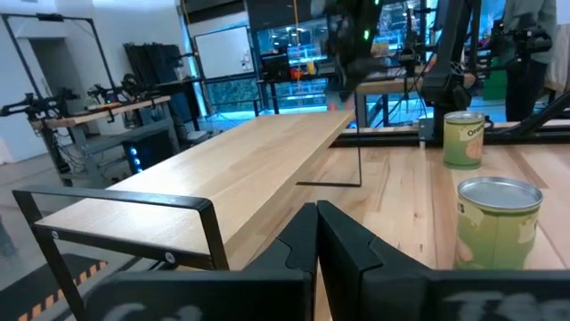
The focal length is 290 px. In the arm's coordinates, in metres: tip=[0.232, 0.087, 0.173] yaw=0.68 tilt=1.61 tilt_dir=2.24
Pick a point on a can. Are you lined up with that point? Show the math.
Can: pixel (500, 201)
Going straight down, the gripper lands at: (325, 304)
Gap right in the image ~ 0.178 m
Gap up in the image ~ 0.147 m
Image right, in the arm's axes = (cos(yaw), sin(yaw)) = (cos(0.68), sin(0.68)) = (0.778, 0.629)
Image up, in the arm's axes = (-sin(yaw), cos(yaw)) = (-0.629, 0.778)
Move = gap right * image right + gap up * image up = 0.178 * (0.778, 0.629) + 0.147 * (-0.629, 0.778) = (0.046, 0.226) m
Goal = tip + move = (0.232, 0.087) + (0.046, 0.226) = (0.278, 0.313) m
Length of the move = sqrt(0.046**2 + 0.226**2) = 0.231 m
Lined up (within 0.02 m)? 0.231 >= 0.02, so no
